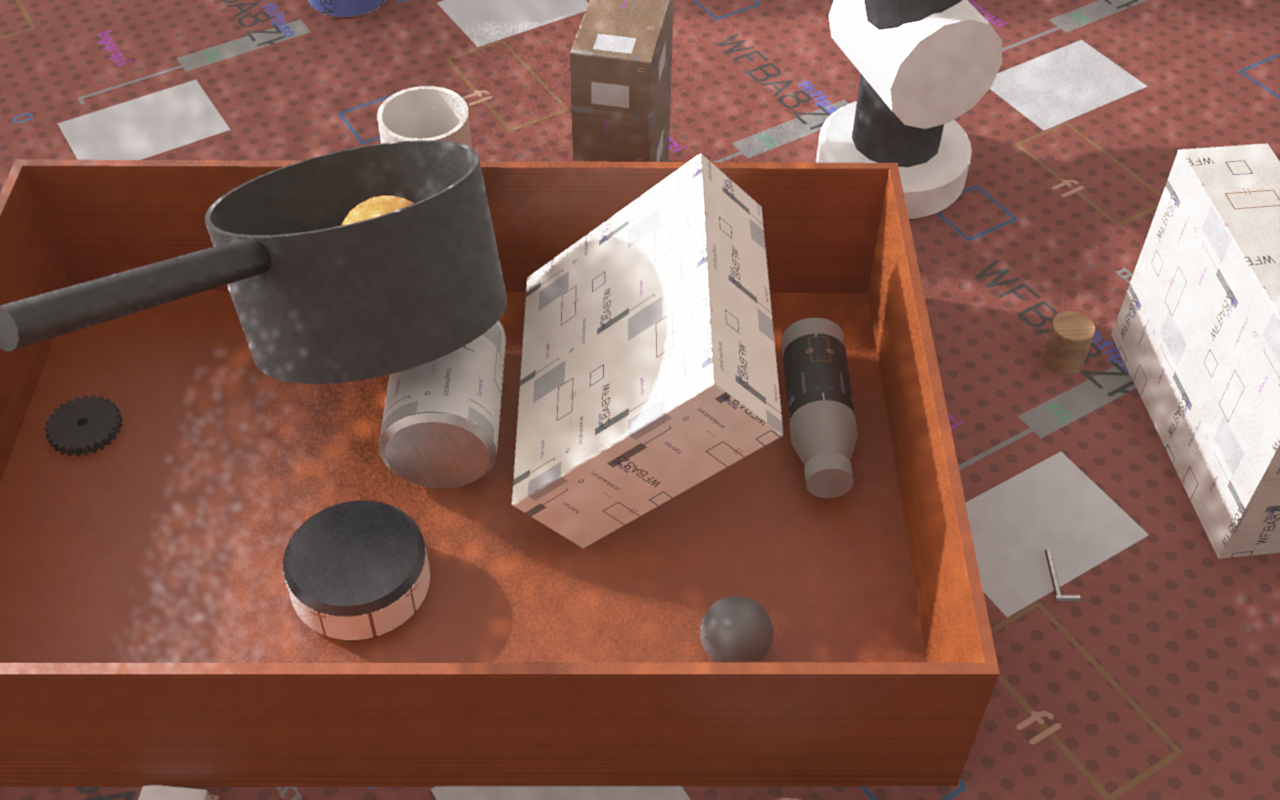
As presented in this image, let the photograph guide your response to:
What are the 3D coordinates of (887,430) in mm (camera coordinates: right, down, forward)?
(168, 21, 968)

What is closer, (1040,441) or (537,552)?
(537,552)

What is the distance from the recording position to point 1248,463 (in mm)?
855

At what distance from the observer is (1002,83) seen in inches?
48.77

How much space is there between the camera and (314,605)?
2.727 ft

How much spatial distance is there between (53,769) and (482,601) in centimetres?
25.5

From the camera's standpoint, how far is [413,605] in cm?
85.6

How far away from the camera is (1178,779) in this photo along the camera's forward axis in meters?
0.802

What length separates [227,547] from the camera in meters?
0.898

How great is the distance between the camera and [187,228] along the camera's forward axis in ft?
3.303

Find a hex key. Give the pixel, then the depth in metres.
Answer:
(1055, 581), 0.886 metres

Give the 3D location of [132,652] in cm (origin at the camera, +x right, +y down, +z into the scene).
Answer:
(-30.1, 15.0, 84.6)

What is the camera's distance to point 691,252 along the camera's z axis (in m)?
0.867

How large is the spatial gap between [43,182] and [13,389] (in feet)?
0.473

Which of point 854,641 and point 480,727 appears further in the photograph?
point 854,641

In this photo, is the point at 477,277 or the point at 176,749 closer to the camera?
the point at 176,749

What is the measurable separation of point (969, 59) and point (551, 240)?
32.8 centimetres

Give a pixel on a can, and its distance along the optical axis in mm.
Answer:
(357, 570), 845 mm

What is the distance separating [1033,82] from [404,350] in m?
0.672
